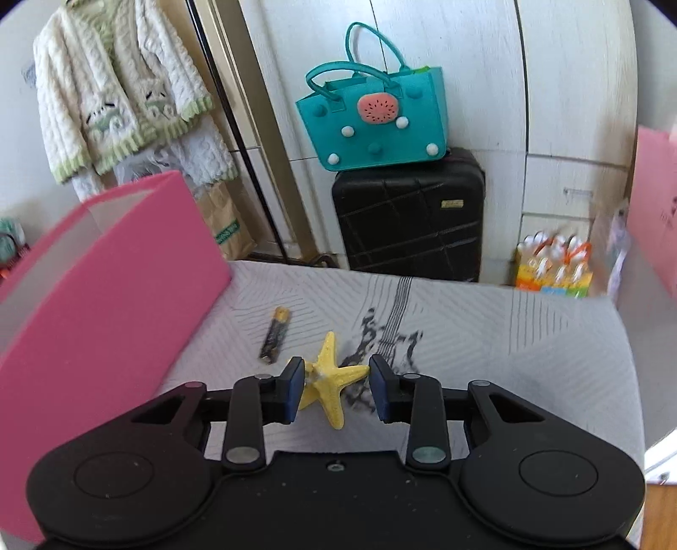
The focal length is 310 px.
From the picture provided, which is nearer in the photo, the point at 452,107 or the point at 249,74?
the point at 452,107

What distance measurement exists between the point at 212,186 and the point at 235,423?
116.1 centimetres

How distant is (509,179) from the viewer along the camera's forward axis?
0.741 m

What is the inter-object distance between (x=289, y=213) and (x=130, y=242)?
108.8 cm

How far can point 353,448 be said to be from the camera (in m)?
0.146

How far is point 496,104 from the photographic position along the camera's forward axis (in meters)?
0.611

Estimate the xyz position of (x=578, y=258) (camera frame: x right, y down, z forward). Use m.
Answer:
(0.711, -0.091, 0.703)

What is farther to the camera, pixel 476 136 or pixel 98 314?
pixel 476 136

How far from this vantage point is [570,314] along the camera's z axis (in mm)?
165

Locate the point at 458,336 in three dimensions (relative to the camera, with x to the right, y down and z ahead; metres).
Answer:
(0.077, 0.028, 0.180)

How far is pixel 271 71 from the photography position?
0.726 metres

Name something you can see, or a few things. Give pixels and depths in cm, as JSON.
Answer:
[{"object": "battery", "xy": [275, 336], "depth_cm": 21.0}, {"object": "grey patterned cloth", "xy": [507, 338], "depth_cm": 16.9}, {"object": "yellow starfish", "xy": [332, 378], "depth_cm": 13.7}]

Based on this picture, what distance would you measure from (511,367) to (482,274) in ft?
3.126

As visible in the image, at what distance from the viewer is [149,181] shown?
0.218 meters

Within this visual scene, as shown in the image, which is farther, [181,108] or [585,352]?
[181,108]

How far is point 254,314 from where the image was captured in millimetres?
232

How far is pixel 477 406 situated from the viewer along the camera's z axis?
0.242 ft

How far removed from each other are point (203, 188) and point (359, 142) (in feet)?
2.219
